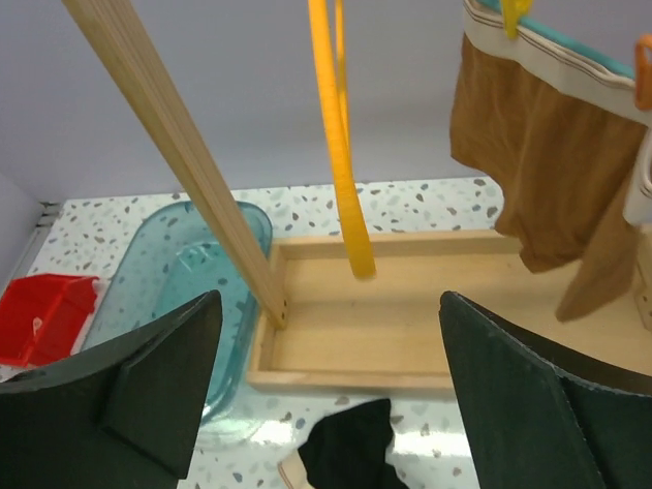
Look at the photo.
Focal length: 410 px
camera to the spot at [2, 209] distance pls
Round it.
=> Approximately 34in
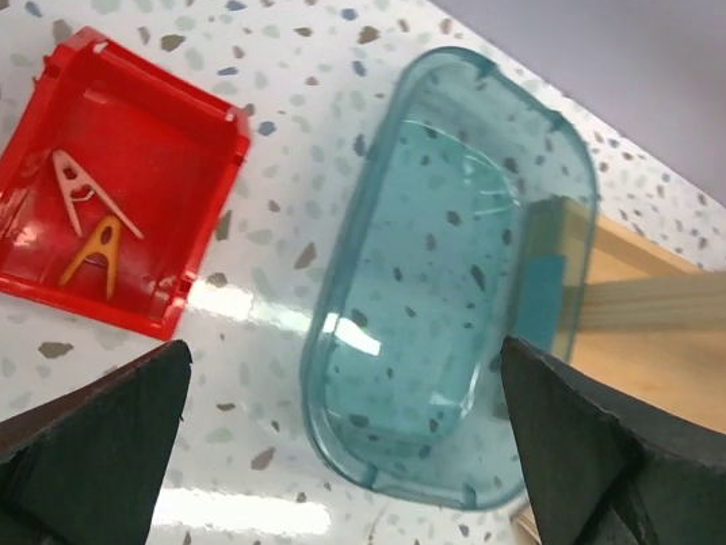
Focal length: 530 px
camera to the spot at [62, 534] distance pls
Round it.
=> Approximately 3in
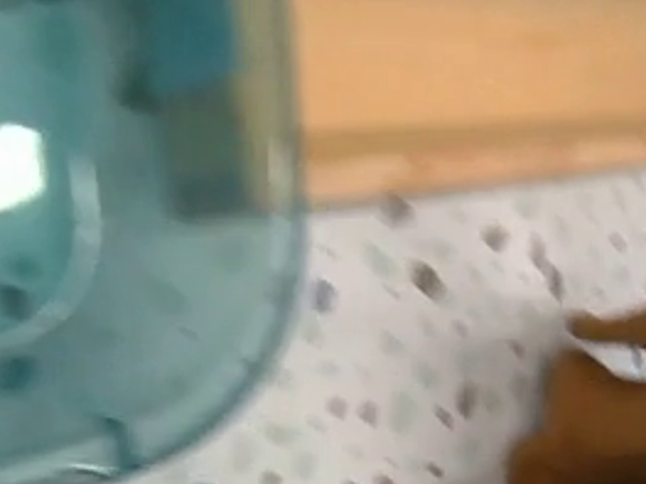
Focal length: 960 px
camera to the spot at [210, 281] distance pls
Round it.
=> Approximately 16in
